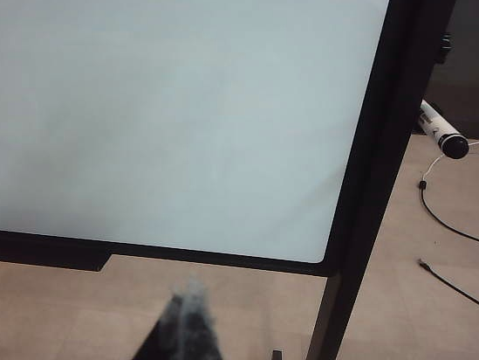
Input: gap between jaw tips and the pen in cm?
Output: I'd put it at 23.0 centimeters.
